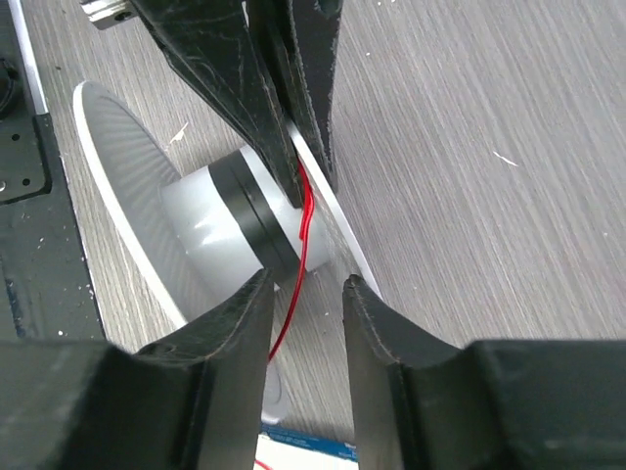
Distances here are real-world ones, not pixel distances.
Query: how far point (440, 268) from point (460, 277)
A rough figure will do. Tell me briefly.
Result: Roughly 0.02 meters in a straight line.
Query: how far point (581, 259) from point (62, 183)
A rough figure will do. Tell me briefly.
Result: Roughly 0.45 meters in a straight line.
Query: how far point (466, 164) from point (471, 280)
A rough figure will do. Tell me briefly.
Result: Roughly 0.10 meters in a straight line.
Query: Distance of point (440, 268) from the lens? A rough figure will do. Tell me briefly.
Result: Close to 0.33 meters.
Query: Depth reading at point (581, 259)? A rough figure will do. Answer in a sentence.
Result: The depth is 0.34 meters.
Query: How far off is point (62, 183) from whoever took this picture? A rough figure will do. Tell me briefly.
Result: Estimated at 0.32 meters.
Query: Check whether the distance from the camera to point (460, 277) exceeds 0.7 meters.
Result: no
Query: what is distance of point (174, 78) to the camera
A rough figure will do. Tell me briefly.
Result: Roughly 0.34 meters from the viewpoint.
